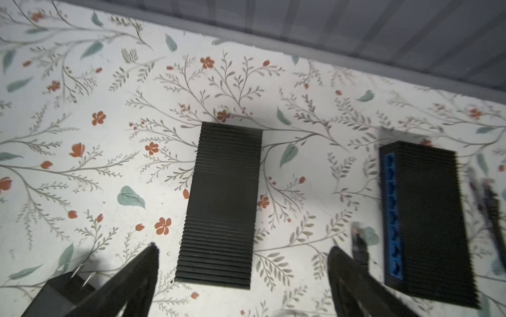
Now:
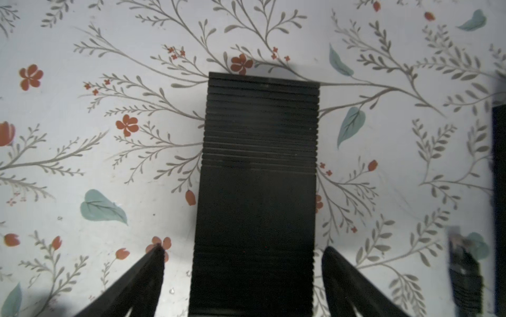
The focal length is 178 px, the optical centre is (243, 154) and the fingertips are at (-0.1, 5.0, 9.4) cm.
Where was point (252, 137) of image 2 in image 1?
[223, 157]
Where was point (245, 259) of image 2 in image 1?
[214, 229]
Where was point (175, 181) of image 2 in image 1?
[177, 183]
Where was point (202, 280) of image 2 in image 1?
[187, 245]
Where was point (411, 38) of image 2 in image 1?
[327, 104]
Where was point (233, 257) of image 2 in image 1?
[206, 229]
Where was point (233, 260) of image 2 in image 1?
[206, 231]
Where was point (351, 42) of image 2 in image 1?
[291, 105]
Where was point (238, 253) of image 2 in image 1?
[209, 226]
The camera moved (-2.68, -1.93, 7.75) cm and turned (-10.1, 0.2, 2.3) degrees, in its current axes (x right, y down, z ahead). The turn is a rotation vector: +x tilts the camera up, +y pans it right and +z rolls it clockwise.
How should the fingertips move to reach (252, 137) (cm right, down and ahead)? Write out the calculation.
In image 1: (223, 157)
Lens distortion: small
Without the rotation = (223, 157) rotated by (10.1, -0.2, -2.3) degrees = (222, 126)
Disparity in x = 222 - 252 = -30 px
Pixels from centre = 222 - 243 = -21 px
Depth = (focal length × move right - pixels from centre × move ahead) / disparity = (178 × (-2.68) - (-21) × 7.75) / (-30) = (-477.04 - (-162.75)) / (-30) = -314.29 / (-30) = 10.5 cm
Right of the camera = (x - centre x) × depth / focal length = (252 - 243) × 10.5 / 178 = 0.5 cm
Down from the camera = (y - centre y) × depth / focal length = (137 - 154) × 10.5 / 178 = -1.0 cm
From the fingertips = (right, down, depth) - fingertips = (0.5, -1.0, 10.5) - (-0.1, 5.0, 9.4) = (0.6, -6.0, 1.1) cm
Is that point where the fingertips would close? no
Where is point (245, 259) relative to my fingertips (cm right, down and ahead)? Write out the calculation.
In image 1: (214, 229)
Lens distortion: small
Without the rotation = (214, 229) rotated by (10.1, -0.2, -2.3) degrees = (217, 195)
Disparity in y = 195 - 259 = -64 px
Pixels from centre = 195 - 154 = 41 px
Depth = (focal length × move down - pixels from centre × move ahead) / disparity = (178 × (-1.93) - 41 × 7.75) / (-64) = (-343.54 - 317.75) / (-64) = -661.29 / (-64) = 10.3 cm
Right of the camera ≈ 0.1 cm
Down from the camera ≈ 5.7 cm
From the fingertips = (right, down, depth) - fingertips = (0.1, 5.7, 10.3) - (-0.1, 5.0, 9.4) = (0.2, 0.7, 0.9) cm
Is that point where the fingertips would close? yes
